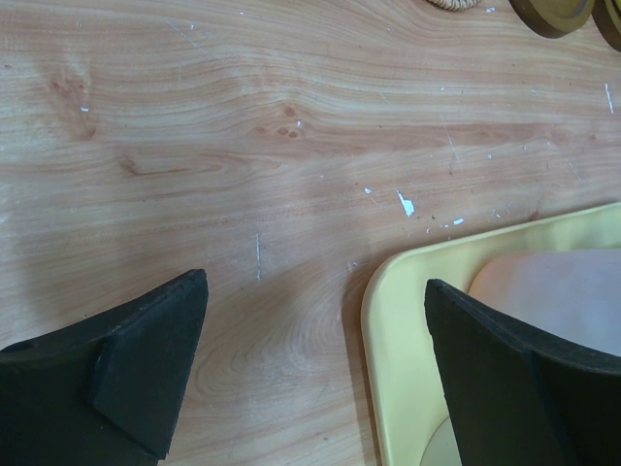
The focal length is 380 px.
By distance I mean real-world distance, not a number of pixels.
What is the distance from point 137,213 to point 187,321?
0.178 feet

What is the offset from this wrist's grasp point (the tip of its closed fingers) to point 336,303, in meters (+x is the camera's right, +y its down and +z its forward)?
(0.011, 0.016, 0.045)

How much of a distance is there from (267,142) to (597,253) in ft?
0.574

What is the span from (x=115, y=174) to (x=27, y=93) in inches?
1.58

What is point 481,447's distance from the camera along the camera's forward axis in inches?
3.80

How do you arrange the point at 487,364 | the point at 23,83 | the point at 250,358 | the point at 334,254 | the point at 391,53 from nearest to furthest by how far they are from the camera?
the point at 487,364 < the point at 23,83 < the point at 250,358 < the point at 334,254 < the point at 391,53

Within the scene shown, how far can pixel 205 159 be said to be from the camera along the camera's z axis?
0.546 feet

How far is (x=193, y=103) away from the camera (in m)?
0.165

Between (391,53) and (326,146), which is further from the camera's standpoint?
(391,53)

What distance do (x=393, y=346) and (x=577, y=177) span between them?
0.220 meters

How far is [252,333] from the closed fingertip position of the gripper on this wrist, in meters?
0.045

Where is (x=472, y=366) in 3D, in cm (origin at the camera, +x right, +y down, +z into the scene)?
(4.3, 3.6, 10.3)

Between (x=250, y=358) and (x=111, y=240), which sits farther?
(x=250, y=358)

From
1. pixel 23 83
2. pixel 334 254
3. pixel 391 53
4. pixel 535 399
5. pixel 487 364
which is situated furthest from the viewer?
pixel 391 53

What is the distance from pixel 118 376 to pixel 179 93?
0.401ft

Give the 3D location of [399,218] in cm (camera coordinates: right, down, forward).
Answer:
(4.7, -1.0, 21.5)

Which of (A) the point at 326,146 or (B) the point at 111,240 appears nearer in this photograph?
(B) the point at 111,240

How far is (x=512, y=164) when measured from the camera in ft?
0.864

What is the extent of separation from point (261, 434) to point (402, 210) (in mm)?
136

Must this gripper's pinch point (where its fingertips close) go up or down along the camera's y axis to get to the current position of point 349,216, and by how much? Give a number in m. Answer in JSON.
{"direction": "up", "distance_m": 0.029}

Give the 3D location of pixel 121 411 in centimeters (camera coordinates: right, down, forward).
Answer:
(-4.5, 4.0, 8.6)

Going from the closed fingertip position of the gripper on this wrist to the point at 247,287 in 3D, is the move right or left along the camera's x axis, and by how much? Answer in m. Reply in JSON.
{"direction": "left", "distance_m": 0.031}

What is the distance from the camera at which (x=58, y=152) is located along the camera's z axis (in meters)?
0.141

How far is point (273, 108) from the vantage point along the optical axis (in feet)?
0.598

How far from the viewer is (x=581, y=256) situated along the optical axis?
19.5cm

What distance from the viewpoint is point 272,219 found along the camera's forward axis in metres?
0.180

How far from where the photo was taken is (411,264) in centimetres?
21.2
